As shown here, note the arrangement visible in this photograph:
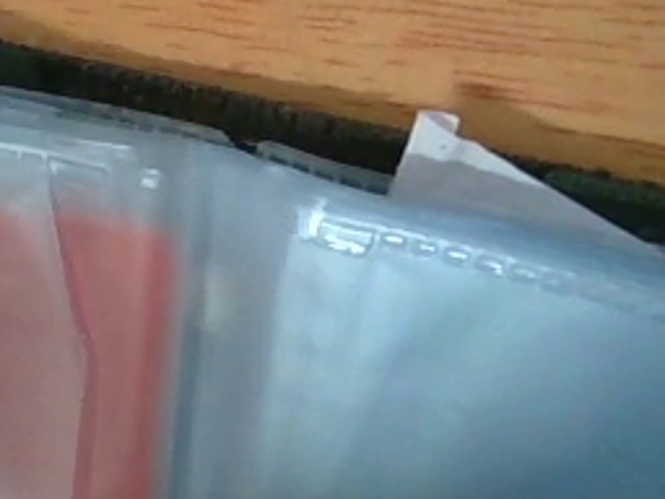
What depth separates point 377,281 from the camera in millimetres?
73

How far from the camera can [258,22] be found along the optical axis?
0.267 feet

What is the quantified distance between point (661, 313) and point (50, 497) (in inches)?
1.93

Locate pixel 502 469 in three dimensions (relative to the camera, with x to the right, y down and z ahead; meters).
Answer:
(0.011, 0.015, 0.073)

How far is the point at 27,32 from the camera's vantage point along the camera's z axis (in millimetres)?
88

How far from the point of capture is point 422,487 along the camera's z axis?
0.075 meters

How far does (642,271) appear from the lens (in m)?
0.069

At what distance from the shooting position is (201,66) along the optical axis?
8.3cm

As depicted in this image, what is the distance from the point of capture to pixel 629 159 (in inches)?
2.94

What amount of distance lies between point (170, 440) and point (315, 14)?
3.5cm

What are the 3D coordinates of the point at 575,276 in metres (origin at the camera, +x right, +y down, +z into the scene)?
(0.015, 0.002, 0.069)

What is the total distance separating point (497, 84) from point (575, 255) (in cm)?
1.4

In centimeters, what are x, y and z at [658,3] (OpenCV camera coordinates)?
(2.1, -1.6, 7.2)

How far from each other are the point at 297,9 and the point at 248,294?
22 millimetres

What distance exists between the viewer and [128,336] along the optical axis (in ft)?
0.260

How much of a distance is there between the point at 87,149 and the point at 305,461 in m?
0.029

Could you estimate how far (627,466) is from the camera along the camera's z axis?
0.230 feet
